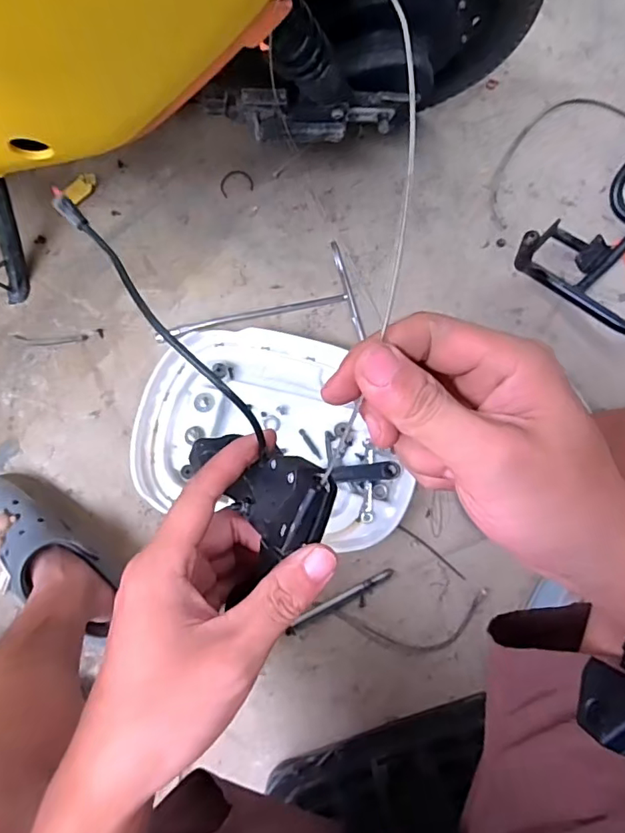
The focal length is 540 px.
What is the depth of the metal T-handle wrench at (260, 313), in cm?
75.5
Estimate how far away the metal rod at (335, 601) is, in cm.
67.5
